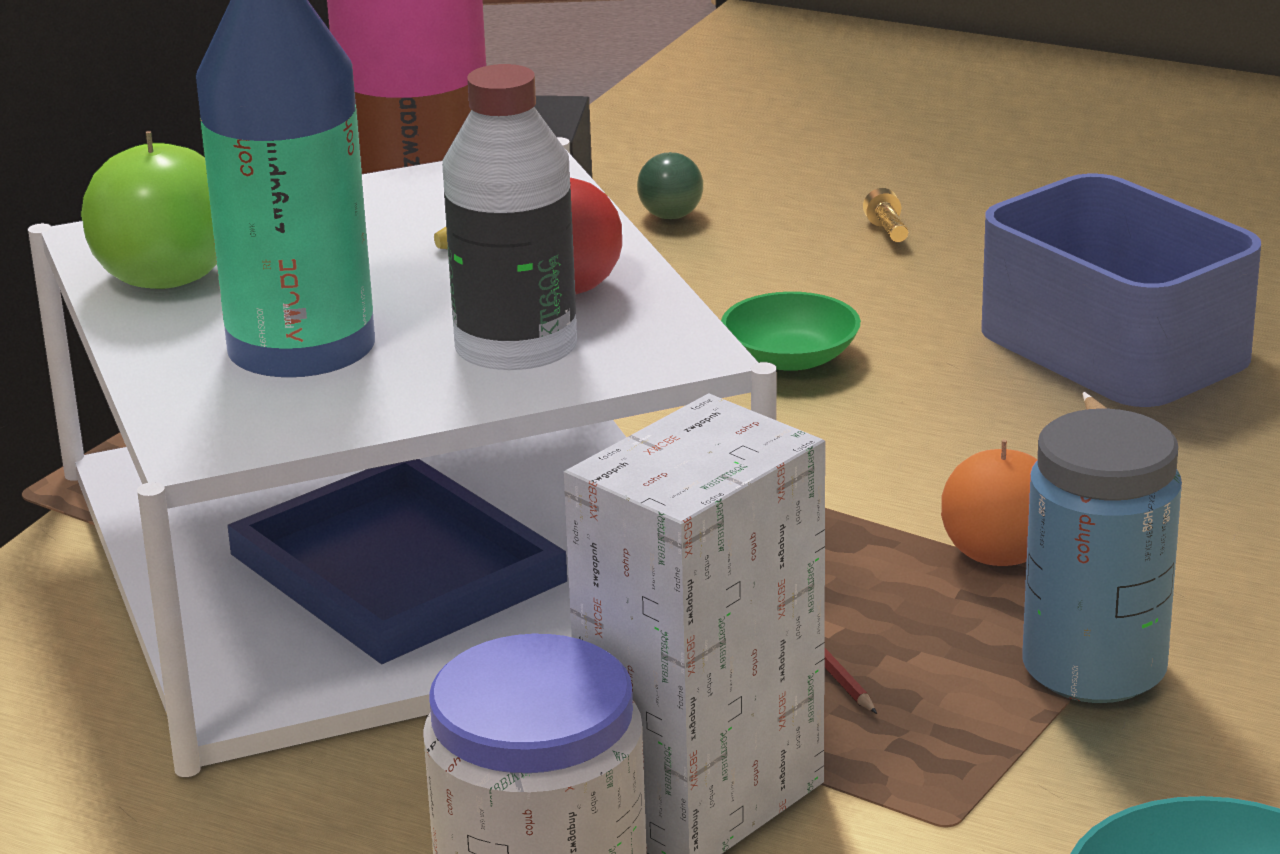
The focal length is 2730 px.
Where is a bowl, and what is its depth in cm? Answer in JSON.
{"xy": [793, 328], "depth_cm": 160.0}
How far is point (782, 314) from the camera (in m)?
1.603
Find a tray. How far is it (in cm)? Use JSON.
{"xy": [397, 556], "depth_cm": 136.7}
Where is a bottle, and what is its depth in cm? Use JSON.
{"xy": [509, 228], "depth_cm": 121.9}
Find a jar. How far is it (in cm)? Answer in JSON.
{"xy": [535, 751], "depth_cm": 106.9}
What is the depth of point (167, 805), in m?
1.214
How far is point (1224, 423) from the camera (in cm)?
149.5
